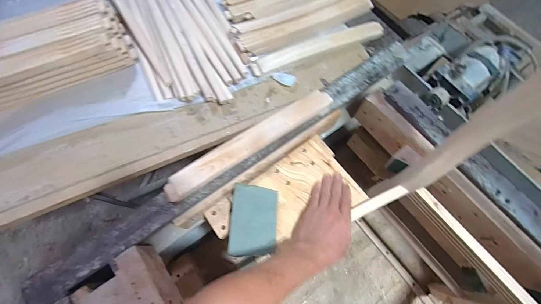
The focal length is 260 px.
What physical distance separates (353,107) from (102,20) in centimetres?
66.3

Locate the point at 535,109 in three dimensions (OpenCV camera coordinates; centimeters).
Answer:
(32.8, -5.3, 32.2)

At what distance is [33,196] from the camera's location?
572 mm

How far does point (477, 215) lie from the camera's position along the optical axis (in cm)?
54.7

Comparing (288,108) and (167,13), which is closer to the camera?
(288,108)

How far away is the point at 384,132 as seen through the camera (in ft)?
2.093

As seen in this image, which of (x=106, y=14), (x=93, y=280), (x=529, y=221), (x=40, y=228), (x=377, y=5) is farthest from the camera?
(x=377, y=5)

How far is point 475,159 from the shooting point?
55.3 centimetres

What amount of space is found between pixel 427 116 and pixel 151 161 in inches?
25.35

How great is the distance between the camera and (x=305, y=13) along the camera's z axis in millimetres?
708

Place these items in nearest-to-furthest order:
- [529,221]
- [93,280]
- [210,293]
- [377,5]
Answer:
[210,293], [93,280], [529,221], [377,5]

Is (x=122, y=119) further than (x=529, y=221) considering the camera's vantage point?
Yes

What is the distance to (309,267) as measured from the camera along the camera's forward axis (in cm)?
42.5

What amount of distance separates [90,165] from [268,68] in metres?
0.481

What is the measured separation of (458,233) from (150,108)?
0.738 metres

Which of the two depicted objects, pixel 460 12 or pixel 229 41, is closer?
pixel 229 41

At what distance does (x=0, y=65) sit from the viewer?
0.560 meters

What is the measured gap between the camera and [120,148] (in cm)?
60.9

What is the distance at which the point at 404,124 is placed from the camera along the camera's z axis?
58.9cm

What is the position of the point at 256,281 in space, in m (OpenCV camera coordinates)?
(-0.018, 0.167, 0.336)

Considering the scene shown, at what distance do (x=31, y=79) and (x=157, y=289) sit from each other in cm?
55.7

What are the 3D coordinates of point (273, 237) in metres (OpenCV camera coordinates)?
(0.006, 0.173, 0.523)

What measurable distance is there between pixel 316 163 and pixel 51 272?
54.4 cm
